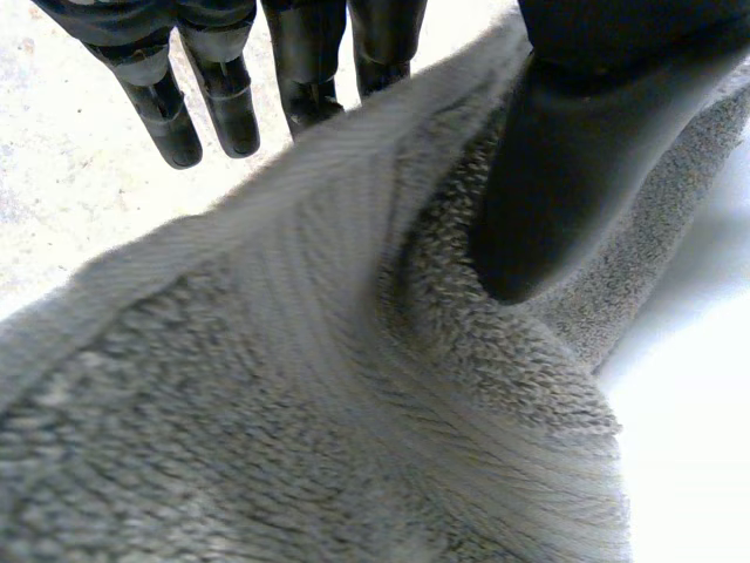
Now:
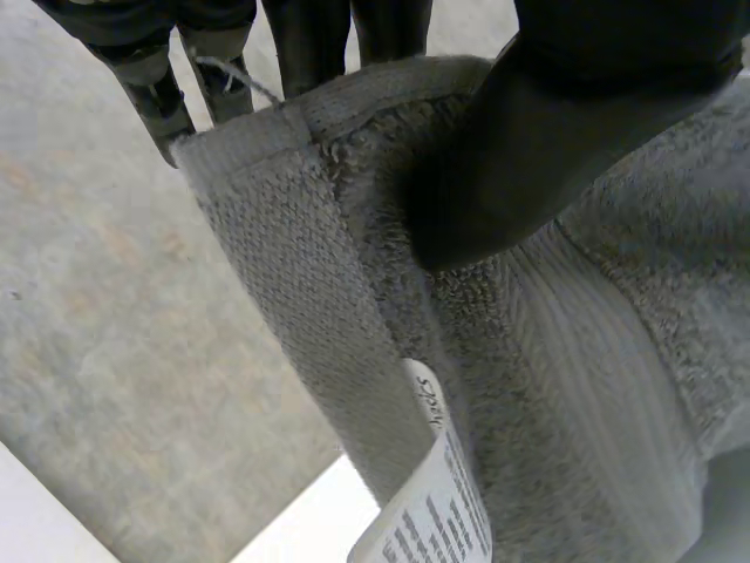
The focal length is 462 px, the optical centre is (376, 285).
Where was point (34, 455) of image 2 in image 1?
out of view
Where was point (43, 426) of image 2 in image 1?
out of view
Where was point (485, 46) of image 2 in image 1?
out of view
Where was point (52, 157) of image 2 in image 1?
out of view
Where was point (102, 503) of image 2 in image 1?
out of view
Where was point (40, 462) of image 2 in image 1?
out of view
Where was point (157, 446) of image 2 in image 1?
out of view
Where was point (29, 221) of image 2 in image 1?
out of view
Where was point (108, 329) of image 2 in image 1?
out of view
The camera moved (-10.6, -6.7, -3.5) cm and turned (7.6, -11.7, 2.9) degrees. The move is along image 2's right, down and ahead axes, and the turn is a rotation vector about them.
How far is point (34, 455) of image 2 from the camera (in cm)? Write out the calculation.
In image 1: out of view, so can't triangulate
Depth ≈ 59.5 cm
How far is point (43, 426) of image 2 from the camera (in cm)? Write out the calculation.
In image 1: out of view, so can't triangulate
Depth ≈ 60.0 cm
